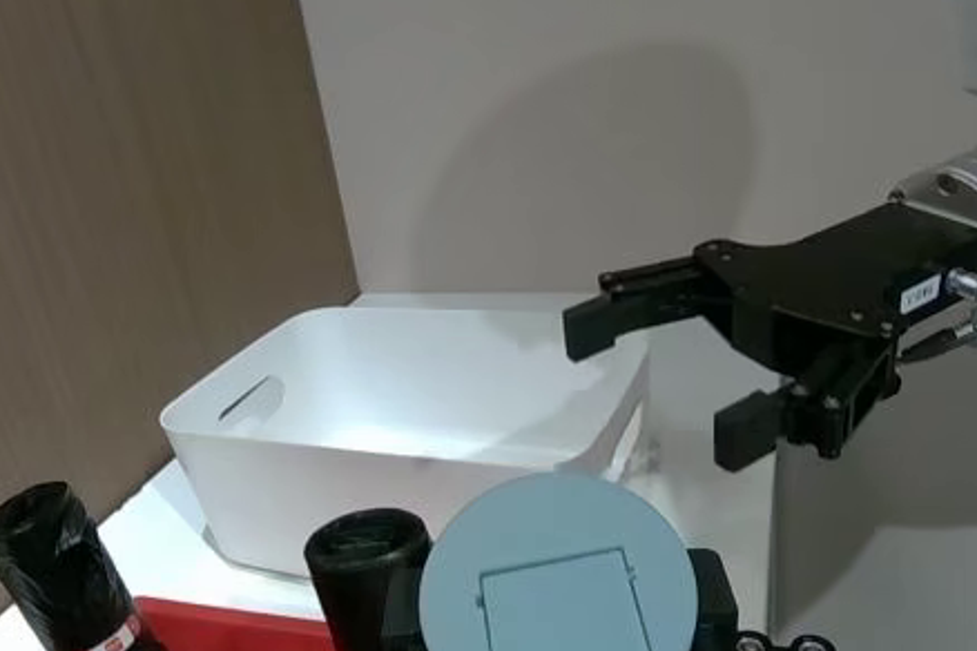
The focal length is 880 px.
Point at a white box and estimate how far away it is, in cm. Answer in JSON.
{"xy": [411, 409], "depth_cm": 72.5}
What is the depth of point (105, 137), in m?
0.677
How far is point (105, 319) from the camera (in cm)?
67.7
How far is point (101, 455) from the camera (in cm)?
67.2
